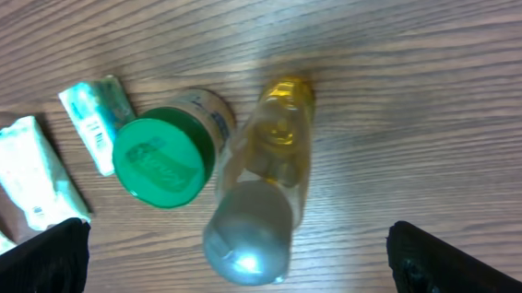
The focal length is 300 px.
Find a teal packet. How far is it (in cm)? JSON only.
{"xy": [95, 102], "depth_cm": 23.1}
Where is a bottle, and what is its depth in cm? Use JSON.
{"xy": [261, 190], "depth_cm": 11.0}
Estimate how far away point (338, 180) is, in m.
0.260
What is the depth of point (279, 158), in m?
0.134
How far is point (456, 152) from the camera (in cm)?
23.1
